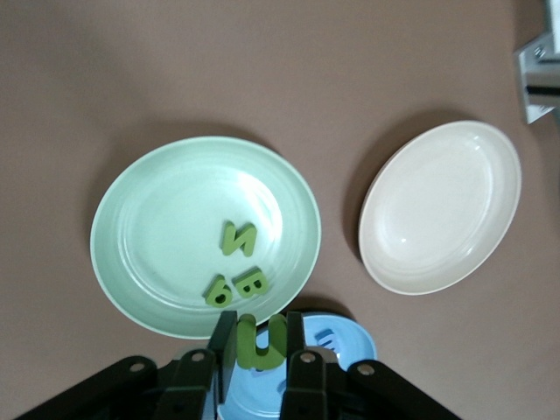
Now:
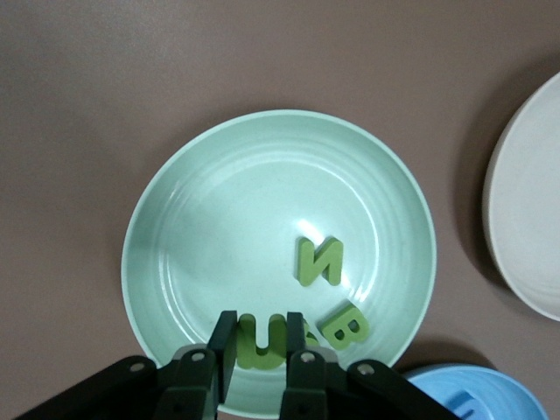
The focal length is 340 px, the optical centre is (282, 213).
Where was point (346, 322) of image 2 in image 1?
[252, 281]
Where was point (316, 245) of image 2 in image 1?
[237, 227]
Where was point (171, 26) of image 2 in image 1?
[141, 48]
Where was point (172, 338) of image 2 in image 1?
[125, 283]
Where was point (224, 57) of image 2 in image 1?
[182, 79]
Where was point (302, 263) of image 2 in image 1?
[225, 240]
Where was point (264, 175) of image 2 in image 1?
[205, 174]
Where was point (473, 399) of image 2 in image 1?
[334, 334]
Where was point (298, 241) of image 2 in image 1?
[225, 223]
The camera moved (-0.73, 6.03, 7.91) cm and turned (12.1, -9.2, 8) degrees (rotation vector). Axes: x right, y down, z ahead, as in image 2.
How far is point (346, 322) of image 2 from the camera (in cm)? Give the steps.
Match in image 1: (252, 281)
Lens distortion: small
Without the rotation = (252, 281) rotated by (-12.1, 9.2, -8) degrees = (322, 360)
Parallax in y = 360 - 322 = 38 px
Pixels from centre = 360 - 213 = 147 px
Depth = (focal length * move down - pixels from centre * move ahead) / parallax = (340 * 6.03 - 147 * 7.91) / 38 = (2050.2 - 1162.77) / 38 = 887.43 / 38 = 23.4 cm
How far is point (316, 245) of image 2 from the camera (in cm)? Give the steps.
Match in image 1: (237, 227)
Lens distortion: small
Without the rotation = (237, 227) rotated by (-12.1, 9.2, -8) degrees = (299, 303)
Parallax in y = 303 - 245 = 58 px
Pixels from centre = 303 - 213 = 90 px
Depth = (focal length * move down - pixels from centre * move ahead) / parallax = (340 * 6.03 - 90 * 7.91) / 58 = (2050.2 - 711.9) / 58 = 1338.3 / 58 = 23.1 cm
